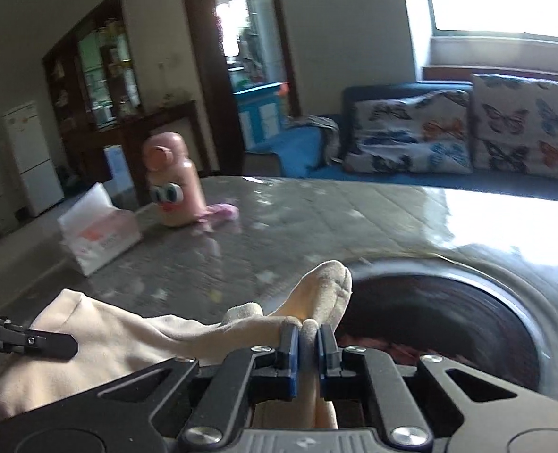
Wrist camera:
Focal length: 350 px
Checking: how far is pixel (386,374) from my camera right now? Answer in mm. 77 millimetres.
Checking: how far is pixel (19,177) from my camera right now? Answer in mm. 3493 millimetres.
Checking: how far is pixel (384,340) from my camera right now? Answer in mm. 279 millimetres.
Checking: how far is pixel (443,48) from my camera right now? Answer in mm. 2048 millimetres.
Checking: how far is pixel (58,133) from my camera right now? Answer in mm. 4074 millimetres.
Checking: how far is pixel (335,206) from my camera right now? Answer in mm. 537 millimetres.
